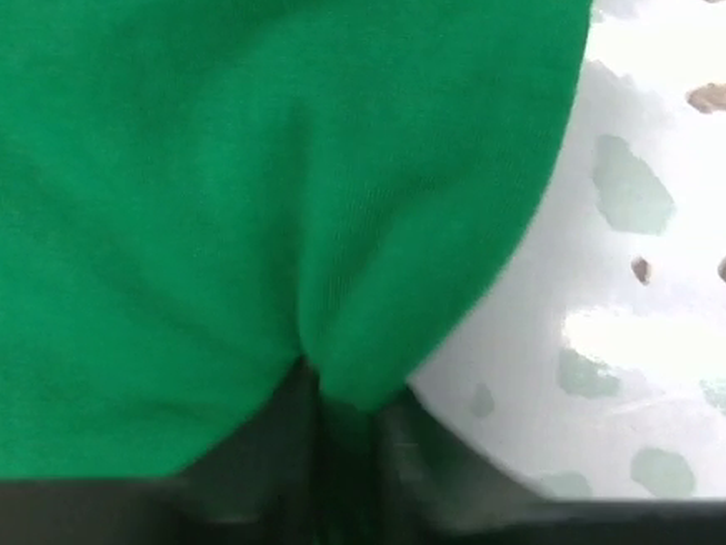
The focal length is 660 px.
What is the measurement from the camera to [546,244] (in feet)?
0.449

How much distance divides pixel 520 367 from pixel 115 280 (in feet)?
0.298

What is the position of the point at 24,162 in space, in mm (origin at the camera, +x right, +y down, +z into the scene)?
(-72, -23, 139)

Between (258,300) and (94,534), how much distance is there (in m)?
0.105

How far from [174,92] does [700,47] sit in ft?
0.331

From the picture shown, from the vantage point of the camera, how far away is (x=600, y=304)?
138mm

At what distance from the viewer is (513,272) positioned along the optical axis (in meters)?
0.140

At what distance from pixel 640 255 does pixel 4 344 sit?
0.142 metres

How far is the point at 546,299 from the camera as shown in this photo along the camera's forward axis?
5.52 inches

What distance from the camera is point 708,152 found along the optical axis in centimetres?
12.7

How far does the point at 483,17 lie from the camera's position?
12.0 cm

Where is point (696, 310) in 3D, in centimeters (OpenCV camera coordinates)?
(6.9, 0.8, 13.5)

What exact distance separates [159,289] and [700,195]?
112 mm

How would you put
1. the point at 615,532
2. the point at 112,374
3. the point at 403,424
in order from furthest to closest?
the point at 112,374 > the point at 403,424 > the point at 615,532

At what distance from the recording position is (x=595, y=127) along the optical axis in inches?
5.09

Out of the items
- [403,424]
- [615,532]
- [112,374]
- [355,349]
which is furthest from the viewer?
[112,374]

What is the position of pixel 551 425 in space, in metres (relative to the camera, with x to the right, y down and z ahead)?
(0.043, 0.035, 0.148)

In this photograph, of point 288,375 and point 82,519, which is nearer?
point 82,519

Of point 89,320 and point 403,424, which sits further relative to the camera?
point 89,320

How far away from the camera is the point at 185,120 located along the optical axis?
0.436 ft

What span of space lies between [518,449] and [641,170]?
0.067 m

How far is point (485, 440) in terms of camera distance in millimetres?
152

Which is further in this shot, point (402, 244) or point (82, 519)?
point (402, 244)
